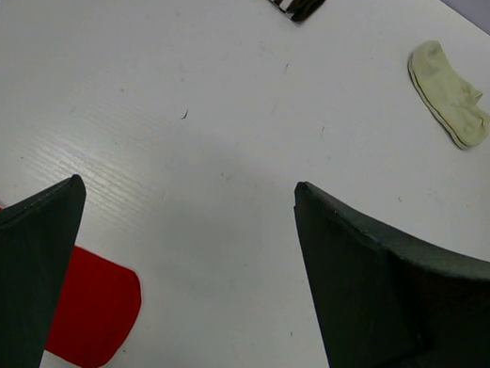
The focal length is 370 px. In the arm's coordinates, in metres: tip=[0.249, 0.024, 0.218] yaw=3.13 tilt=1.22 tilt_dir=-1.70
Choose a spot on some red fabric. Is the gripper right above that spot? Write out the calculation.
Red fabric: pixel (101, 299)
Going straight down, the gripper lands at: (126, 230)
Error right in the image ≈ -0.017 m
Error up in the image ≈ -0.060 m
Image right, in the arm's axes = (cos(yaw), sin(yaw)) = (cos(3.13), sin(3.13)) = (-1.000, 0.012)
Image up, in the arm's axes = (-sin(yaw), cos(yaw)) = (-0.012, -1.000)
Move = error right · image right + error up · image up = -0.017 · (-1.000, 0.012) + (-0.060) · (-0.012, -1.000) = (0.018, 0.060) m
New position = tip + move = (0.249, 0.024) + (0.018, 0.060) = (0.267, 0.084) m
Distance to move = √(0.018² + 0.060²) = 0.063 m
Lined up (within 0.02 m)? 0.063 ≥ 0.02, so no
